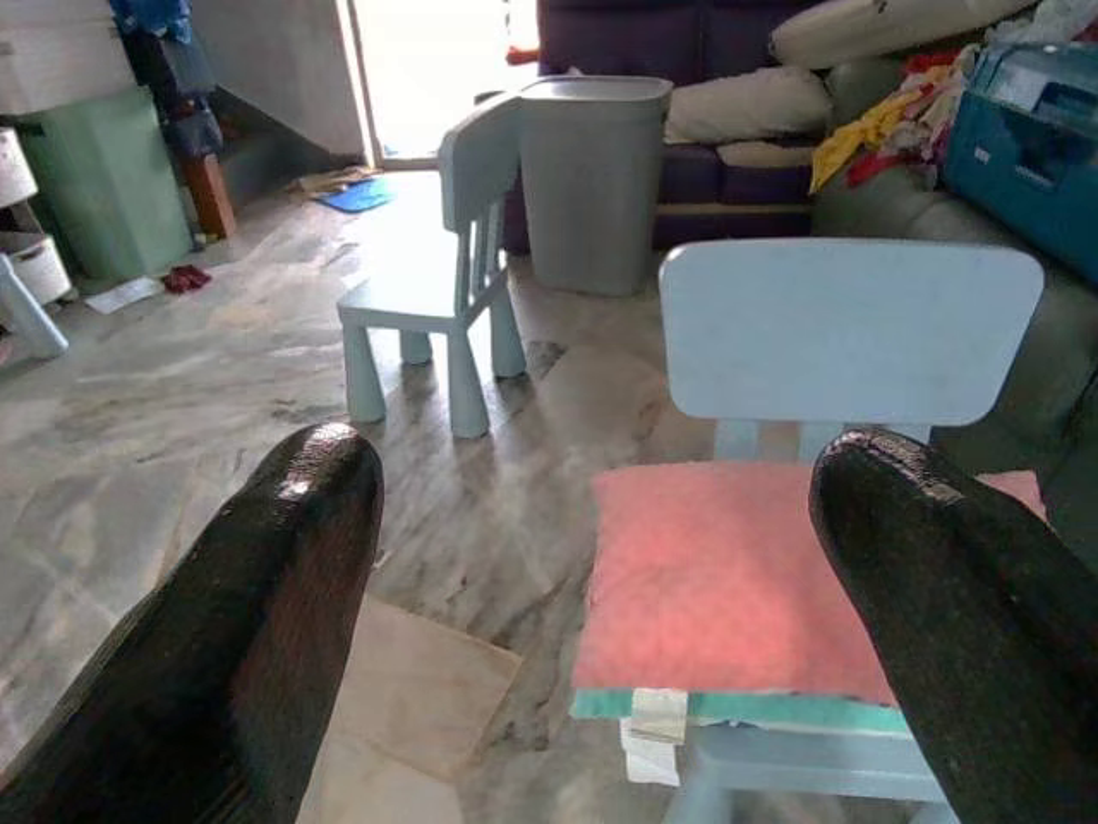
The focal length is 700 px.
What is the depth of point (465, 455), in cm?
145.6
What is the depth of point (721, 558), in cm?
63.0
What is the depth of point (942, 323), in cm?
70.3
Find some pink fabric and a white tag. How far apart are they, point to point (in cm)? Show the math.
Pink fabric: pixel (714, 596), depth ≈ 61.1 cm
White tag: pixel (657, 708), depth ≈ 59.3 cm
Gap in the image plane ≈ 10.5 cm
Depth gap = 61.1 - 59.3 = 1.8 cm
Straight-line distance = sqrt(gap in the image plane^2 + depth gap^2) = sqrt(10.5^2 + 1.8^2) = 10.7 cm
